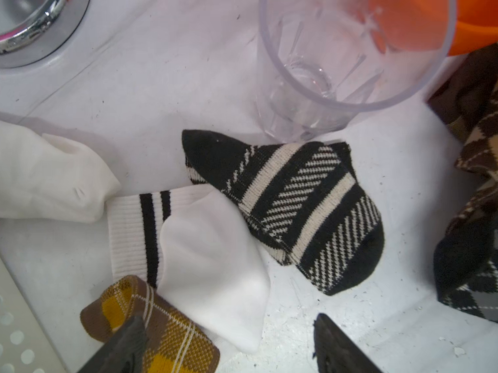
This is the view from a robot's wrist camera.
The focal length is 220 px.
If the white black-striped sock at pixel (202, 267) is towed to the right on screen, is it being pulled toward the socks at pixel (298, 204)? yes
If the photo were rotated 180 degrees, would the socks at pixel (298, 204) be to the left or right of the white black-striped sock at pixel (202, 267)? left
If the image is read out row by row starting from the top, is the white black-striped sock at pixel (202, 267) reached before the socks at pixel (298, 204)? no
